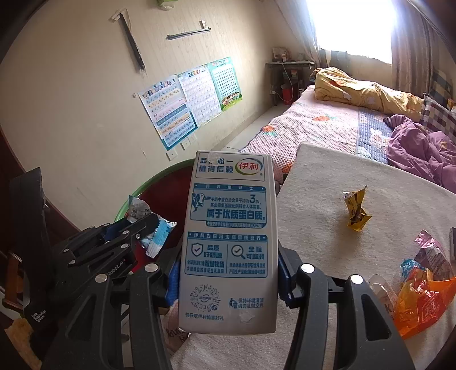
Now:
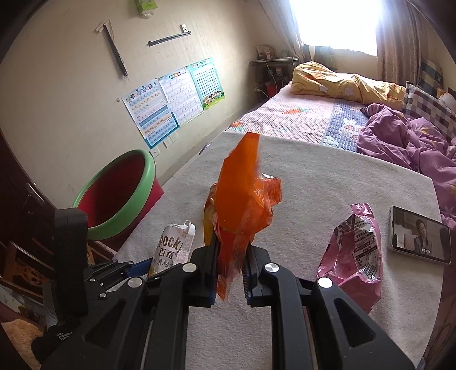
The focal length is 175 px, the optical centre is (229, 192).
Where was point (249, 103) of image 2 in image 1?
[265, 106]
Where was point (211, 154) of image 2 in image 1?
[306, 172]
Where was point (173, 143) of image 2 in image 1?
[191, 145]
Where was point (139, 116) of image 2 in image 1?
[157, 114]
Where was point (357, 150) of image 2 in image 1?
[388, 162]
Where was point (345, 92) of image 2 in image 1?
[367, 101]
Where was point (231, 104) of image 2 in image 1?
[248, 106]
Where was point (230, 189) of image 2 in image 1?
moved
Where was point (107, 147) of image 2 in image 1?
[121, 148]
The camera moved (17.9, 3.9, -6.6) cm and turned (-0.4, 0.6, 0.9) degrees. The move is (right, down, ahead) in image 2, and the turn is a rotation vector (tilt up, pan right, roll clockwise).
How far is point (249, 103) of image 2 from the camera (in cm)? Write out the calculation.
In image 1: (265, 106)
Lens distortion: too large to triangulate
Depth by eye ≈ 234.8 cm
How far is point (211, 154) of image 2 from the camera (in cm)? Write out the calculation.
In image 1: (306, 172)
Lens distortion: too large to triangulate
Depth by eye ≈ 36.9 cm
